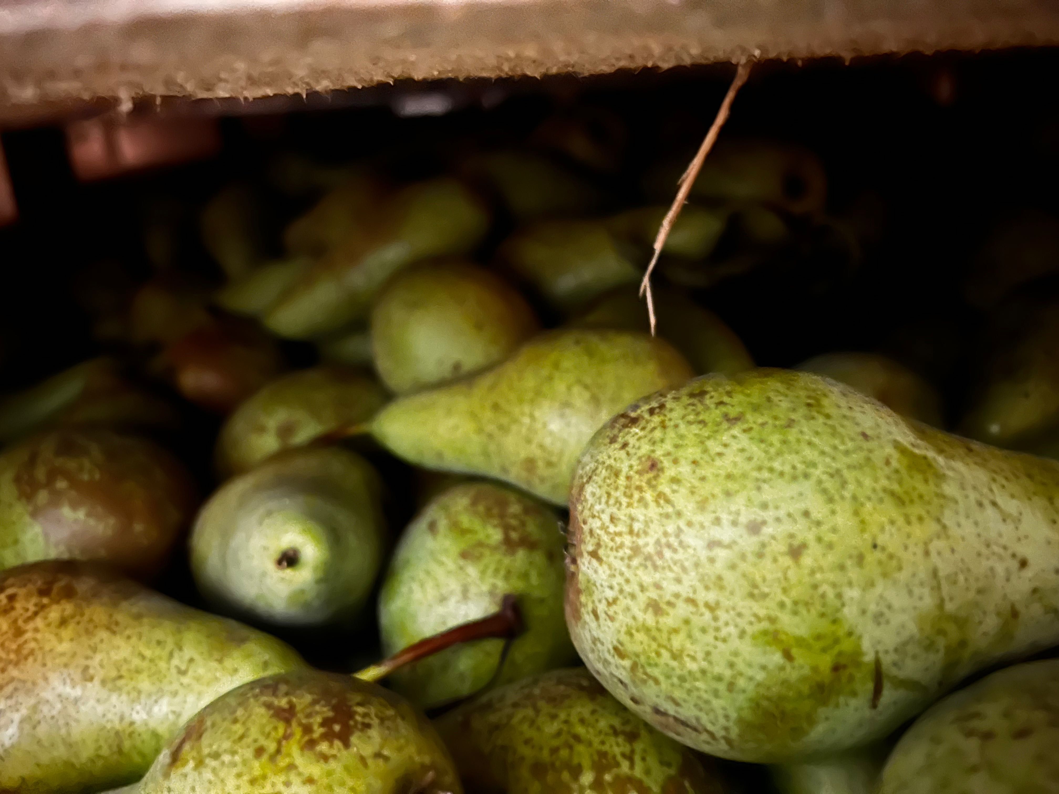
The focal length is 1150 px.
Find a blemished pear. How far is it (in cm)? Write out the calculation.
Location: (530, 408)
Edges: (393, 452), (682, 357)
Size in the image = √((682 - 393)² + (452 - 357)²) = 304 px
Real size ≈ 10.5 cm
Depth = focal length × real size / size in the image = 1150 × 10.5 / 304 = 39.7 cm
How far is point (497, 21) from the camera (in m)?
0.257
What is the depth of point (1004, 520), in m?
0.312
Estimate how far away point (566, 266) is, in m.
0.485
